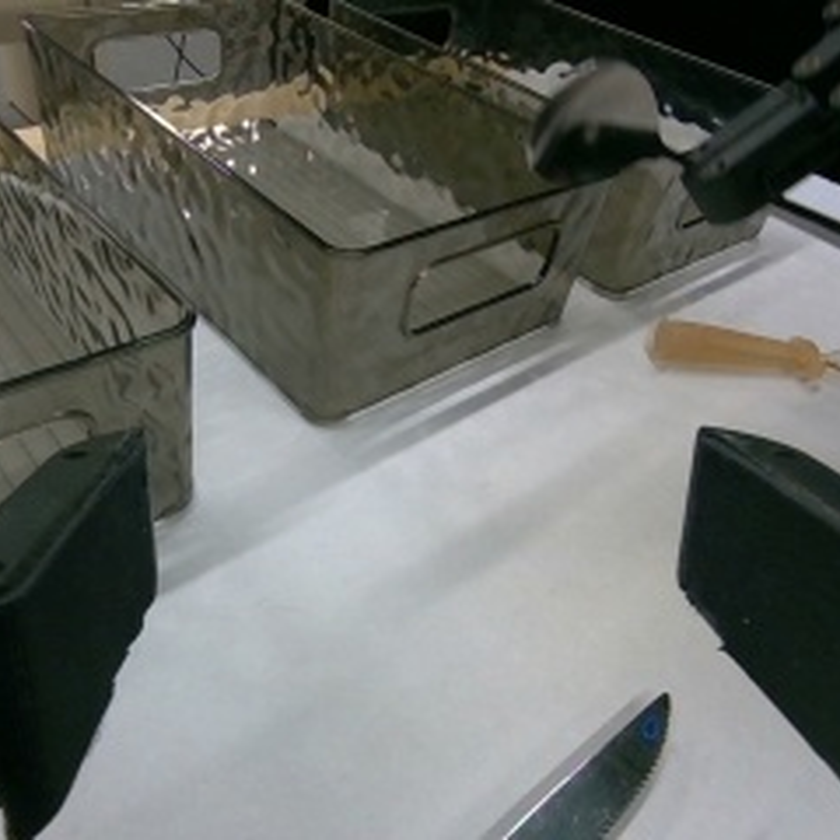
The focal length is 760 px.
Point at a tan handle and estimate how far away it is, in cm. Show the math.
Position in the image: (687, 344)
Edges: (652, 342), (820, 354)
Apparent size = sqrt((820 - 652)**2 + (354 - 342)**2) = 168 px
True size ~ 8.0 cm
Depth = focal length * true size / apparent size = 760 * 8.0 / 168 = 36.2 cm
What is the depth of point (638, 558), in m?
0.261
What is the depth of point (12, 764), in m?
0.068
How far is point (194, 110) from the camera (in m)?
0.463
